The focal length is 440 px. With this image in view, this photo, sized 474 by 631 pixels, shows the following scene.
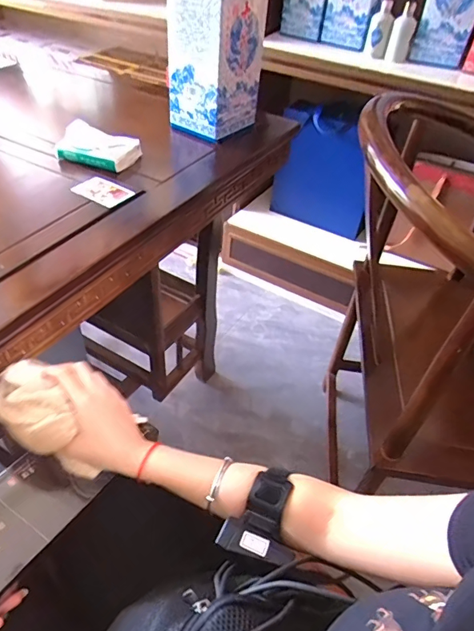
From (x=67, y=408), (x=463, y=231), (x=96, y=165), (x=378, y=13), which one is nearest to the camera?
(x=67, y=408)

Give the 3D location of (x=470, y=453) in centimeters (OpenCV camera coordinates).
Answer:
(38.2, 23.1, 73.8)

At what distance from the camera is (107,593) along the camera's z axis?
0.474 m

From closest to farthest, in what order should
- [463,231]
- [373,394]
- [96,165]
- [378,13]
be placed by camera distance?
[463,231] < [96,165] < [373,394] < [378,13]

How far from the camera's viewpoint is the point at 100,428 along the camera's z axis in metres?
0.462

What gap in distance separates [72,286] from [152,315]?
1.348 ft

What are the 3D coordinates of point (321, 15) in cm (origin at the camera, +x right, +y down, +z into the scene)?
(23.3, -83.8, 137.6)

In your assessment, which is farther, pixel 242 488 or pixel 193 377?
pixel 193 377

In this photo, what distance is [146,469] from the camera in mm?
446

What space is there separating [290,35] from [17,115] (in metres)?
1.486

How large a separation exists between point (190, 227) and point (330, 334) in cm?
89.8

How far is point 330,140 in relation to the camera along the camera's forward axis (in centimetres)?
145.1

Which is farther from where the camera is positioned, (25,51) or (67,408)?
(25,51)

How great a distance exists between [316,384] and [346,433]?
0.195 metres

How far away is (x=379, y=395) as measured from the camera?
2.788 ft

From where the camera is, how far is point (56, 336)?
1.904 feet

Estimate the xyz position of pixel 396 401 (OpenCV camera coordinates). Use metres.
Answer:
(0.293, 0.164, 0.834)

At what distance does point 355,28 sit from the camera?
1345mm

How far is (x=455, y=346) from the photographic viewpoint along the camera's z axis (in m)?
0.550

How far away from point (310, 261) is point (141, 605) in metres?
1.313

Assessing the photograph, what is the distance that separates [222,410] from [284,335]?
0.379 metres

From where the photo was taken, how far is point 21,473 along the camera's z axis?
45.1cm

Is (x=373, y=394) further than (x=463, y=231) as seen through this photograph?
Yes
